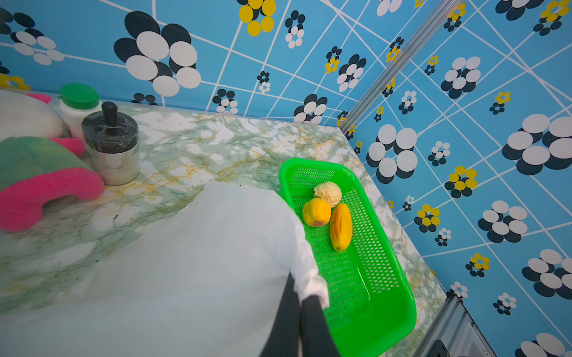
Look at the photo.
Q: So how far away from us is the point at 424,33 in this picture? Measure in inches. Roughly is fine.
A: Approximately 27 in.
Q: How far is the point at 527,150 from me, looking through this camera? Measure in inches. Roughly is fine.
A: Approximately 21 in.
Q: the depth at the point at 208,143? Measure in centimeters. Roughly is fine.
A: Approximately 50 cm.
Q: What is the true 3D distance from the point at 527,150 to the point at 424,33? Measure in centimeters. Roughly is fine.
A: Approximately 45 cm.
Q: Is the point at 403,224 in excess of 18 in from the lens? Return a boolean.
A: True
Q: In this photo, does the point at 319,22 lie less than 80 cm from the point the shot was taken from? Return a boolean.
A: True
